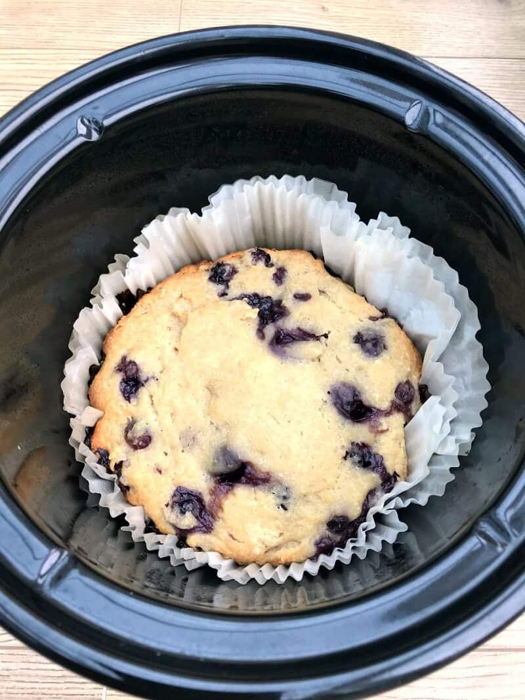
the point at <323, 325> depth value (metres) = 0.51
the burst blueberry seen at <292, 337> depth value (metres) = 0.51
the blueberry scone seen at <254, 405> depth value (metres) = 0.49
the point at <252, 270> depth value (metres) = 0.53
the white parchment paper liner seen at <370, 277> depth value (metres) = 0.53
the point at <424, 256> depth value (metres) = 0.52
